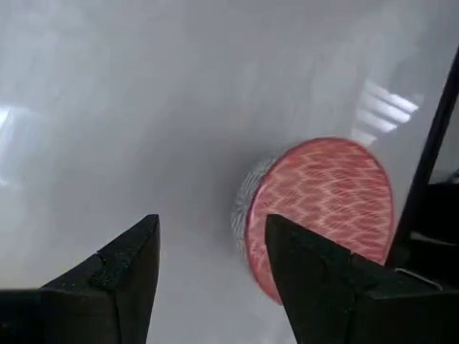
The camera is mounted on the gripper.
Prompt: Advance the TCP 25cm along its approach direction: would it remain short of the pink-red patterned bowl near 321,185? (Y/N)
Response: N

Prompt: Left or right: where is the pink-red patterned bowl near 321,185 relative to the jaws?
Response: right

